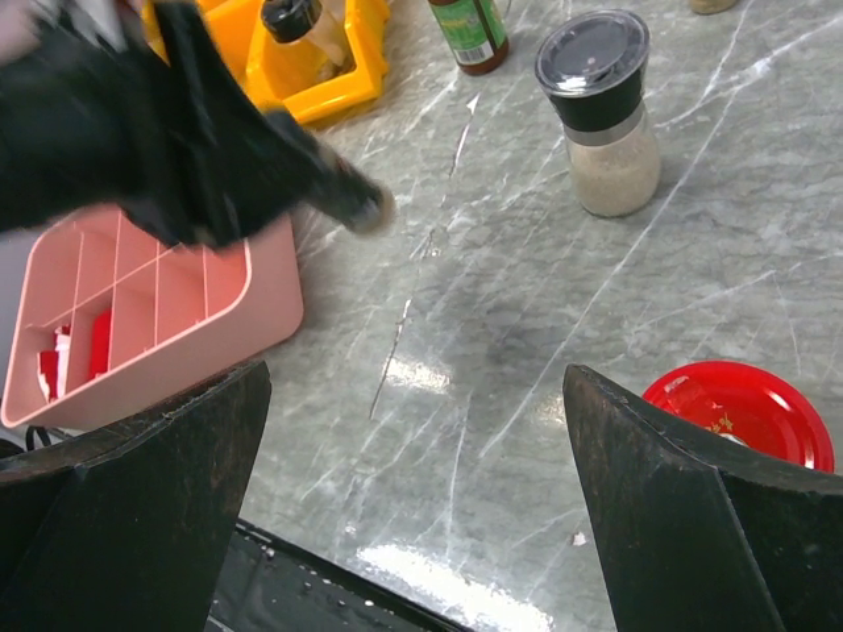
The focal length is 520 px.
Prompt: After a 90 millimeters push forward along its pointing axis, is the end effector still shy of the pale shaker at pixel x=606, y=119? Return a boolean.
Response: true

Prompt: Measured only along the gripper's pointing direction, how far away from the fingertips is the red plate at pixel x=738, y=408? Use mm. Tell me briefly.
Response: About 13 millimeters along the axis.

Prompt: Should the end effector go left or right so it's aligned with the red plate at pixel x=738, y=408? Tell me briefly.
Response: The red plate at pixel x=738, y=408? right.

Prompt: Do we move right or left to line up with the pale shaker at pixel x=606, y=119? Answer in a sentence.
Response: It's right for the pale shaker at pixel x=606, y=119.

